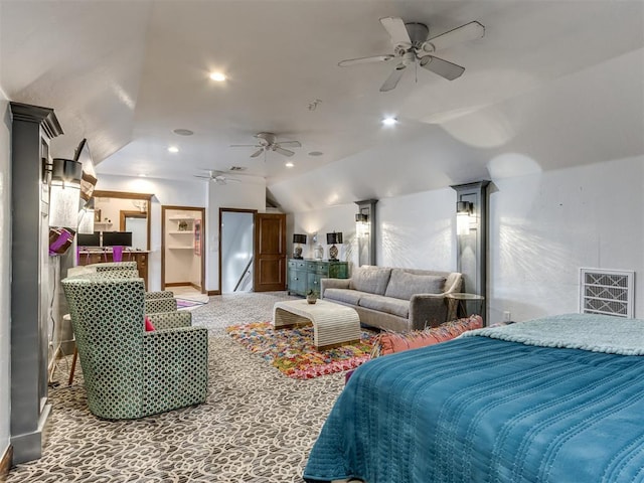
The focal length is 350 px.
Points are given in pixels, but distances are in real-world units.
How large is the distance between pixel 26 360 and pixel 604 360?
306cm

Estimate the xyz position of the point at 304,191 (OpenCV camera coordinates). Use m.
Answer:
(-0.43, -1.20, 8.50)

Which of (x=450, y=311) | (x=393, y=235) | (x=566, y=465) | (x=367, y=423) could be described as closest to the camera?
(x=566, y=465)

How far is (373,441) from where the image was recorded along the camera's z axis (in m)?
1.41

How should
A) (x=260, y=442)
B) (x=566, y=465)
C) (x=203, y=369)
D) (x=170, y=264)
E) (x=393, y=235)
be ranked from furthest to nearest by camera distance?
(x=170, y=264) → (x=393, y=235) → (x=203, y=369) → (x=260, y=442) → (x=566, y=465)

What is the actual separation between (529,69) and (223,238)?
8180 millimetres

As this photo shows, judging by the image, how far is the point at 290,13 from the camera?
7.42 feet

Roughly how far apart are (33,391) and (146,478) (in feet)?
2.88

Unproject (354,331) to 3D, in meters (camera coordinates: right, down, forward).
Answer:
(0.40, 1.10, 4.30)

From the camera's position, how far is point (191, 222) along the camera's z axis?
995 centimetres

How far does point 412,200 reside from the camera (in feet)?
20.7

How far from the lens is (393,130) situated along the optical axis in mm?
4703

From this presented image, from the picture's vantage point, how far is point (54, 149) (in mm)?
3275

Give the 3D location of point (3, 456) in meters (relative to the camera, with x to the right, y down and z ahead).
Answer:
(-1.74, 1.17, 1.92)

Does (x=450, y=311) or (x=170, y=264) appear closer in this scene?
(x=450, y=311)

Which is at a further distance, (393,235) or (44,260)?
(393,235)

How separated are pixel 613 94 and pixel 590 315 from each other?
6.52ft

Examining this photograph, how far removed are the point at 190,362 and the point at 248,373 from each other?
821 mm

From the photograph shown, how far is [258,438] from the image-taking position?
234cm

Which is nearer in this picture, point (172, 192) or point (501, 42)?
point (501, 42)

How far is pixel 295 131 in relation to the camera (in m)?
4.80

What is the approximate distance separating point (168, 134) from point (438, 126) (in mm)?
3683

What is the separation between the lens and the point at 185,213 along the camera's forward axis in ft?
32.3
